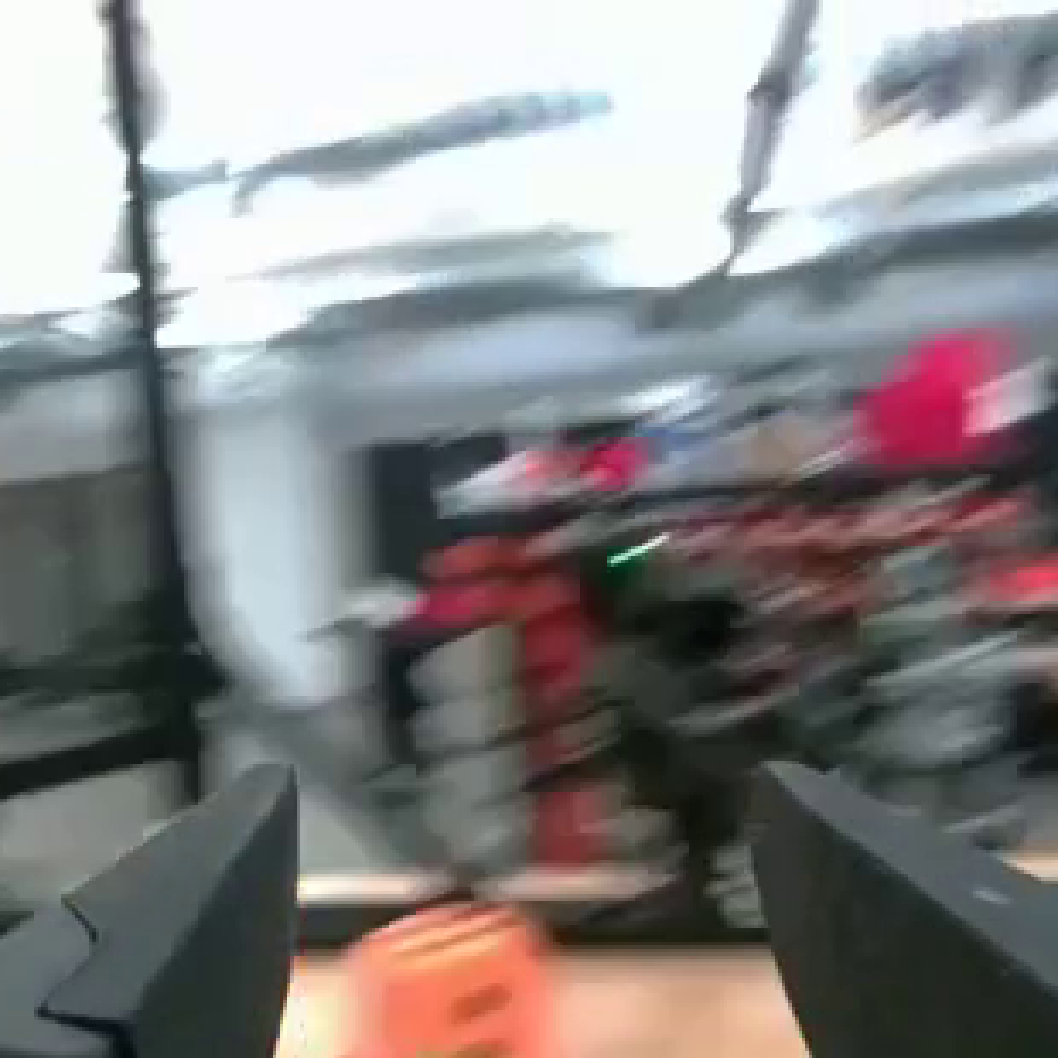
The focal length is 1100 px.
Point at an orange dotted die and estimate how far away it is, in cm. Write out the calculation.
Location: (452, 970)
Endpoints: (356, 989), (547, 989)
Size in the image = 547 - 356 = 191 px
Real size: about 10.1 cm
Depth = focal length * real size / size in the image = 1100 * 10.1 / 191 = 58.2 cm
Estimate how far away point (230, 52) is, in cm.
354.4
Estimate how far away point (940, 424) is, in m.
2.298
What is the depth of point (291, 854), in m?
0.101
